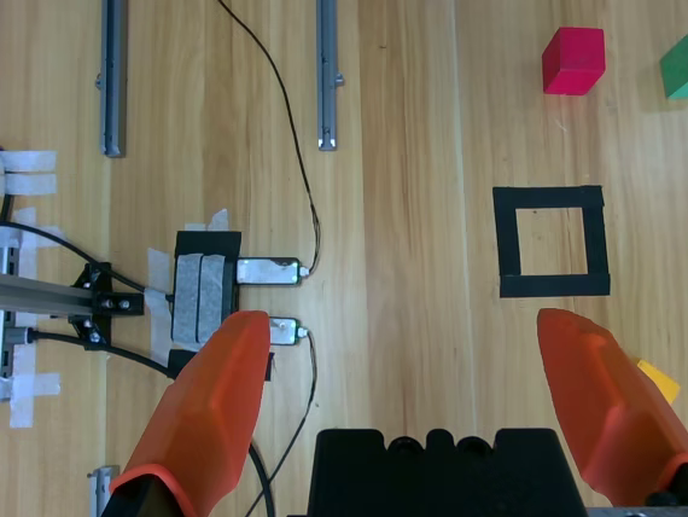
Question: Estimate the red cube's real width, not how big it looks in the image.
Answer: In reality, the red cube is 2.2 inches wide.

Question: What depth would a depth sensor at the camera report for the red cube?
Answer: Looking through the camera, the red cube is about 16.0 inches away.

